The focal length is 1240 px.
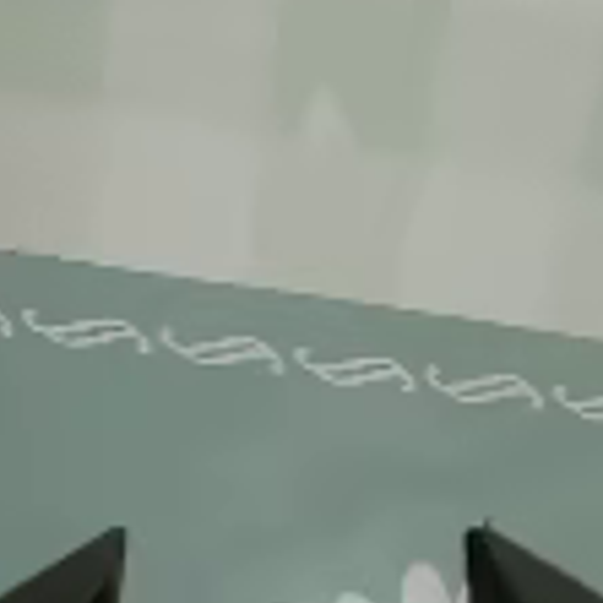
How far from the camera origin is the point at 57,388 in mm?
340

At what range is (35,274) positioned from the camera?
32.8cm

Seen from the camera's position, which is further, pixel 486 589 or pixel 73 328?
pixel 73 328

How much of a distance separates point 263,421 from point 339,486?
0.031m

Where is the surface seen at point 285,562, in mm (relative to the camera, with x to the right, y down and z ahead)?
(-5, 77, 367)

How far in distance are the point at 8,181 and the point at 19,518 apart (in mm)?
101

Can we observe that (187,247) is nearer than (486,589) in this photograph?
No

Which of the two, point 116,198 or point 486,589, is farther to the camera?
point 116,198

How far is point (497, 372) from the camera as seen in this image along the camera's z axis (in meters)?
0.349

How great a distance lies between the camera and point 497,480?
0.361 m

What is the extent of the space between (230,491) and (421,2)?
14.6 cm

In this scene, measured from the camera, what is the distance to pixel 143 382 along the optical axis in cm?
34.2

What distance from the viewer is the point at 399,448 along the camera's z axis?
1.166 ft

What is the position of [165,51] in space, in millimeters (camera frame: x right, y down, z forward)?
(-34, -62, 308)

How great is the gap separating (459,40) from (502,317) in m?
0.077

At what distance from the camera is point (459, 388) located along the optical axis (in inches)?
13.77

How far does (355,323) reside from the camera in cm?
34.0

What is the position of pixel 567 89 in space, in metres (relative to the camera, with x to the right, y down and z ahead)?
(0.068, -0.054, 0.322)

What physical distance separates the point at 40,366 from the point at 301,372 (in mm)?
71

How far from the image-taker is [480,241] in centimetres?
33.4

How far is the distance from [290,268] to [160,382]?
0.049 metres
